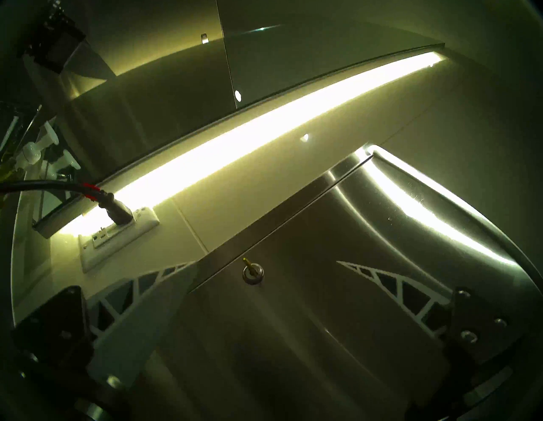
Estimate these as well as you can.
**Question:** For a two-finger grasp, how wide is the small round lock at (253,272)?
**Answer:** I'd estimate 0.022 metres.

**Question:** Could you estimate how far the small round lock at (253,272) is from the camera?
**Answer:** Looks like 0.213 metres.

